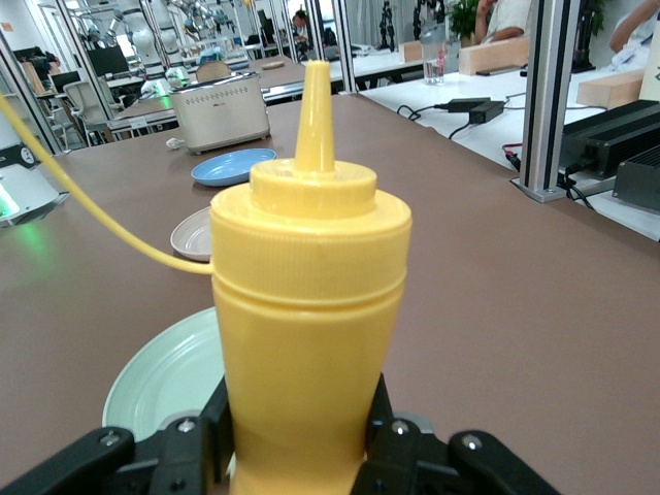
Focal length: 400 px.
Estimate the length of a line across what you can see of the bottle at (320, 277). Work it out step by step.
True size ≈ 4.9 cm
Endpoints: (211, 277), (404, 277)
Size in the image = 404 - 211 = 193 px
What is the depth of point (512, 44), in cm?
153.5
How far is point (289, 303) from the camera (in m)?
0.092
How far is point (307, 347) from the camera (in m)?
0.097
